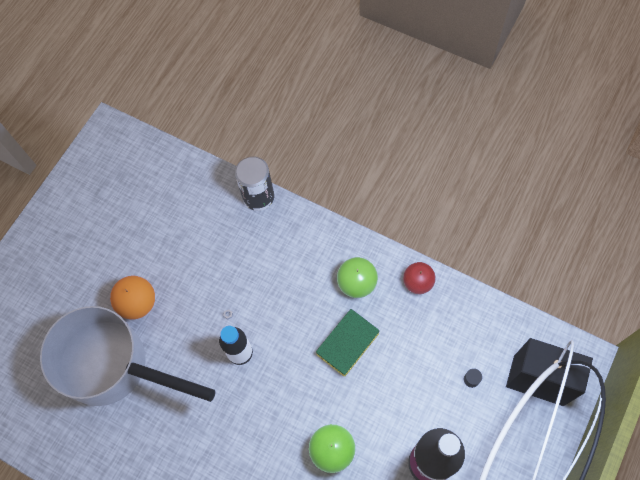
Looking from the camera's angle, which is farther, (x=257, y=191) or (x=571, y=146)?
(x=571, y=146)

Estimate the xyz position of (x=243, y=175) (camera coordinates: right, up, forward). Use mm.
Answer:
(-147, 124, 1453)

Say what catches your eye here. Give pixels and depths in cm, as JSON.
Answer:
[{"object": "can", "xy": [255, 183], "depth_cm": 144.6}, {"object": "sponge", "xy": [347, 342], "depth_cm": 142.5}]

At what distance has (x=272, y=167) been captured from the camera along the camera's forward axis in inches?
94.82

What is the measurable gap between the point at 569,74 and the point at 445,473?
1.722 meters

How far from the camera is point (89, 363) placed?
1.451m

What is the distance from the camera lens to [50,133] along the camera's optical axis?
8.153 ft

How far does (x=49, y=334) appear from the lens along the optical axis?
1385 mm

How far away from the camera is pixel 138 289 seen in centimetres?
142.7

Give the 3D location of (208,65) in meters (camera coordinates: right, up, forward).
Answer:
(-0.377, 0.589, 2.558)

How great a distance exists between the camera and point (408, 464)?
1362 millimetres

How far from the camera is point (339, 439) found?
4.308 feet

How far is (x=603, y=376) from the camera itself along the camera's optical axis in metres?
1.408

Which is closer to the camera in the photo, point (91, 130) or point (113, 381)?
point (113, 381)

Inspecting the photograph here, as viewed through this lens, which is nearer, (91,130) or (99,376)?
(99,376)

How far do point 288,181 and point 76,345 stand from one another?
106.9 cm

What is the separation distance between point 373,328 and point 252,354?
0.776ft

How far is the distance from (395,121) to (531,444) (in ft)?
4.352
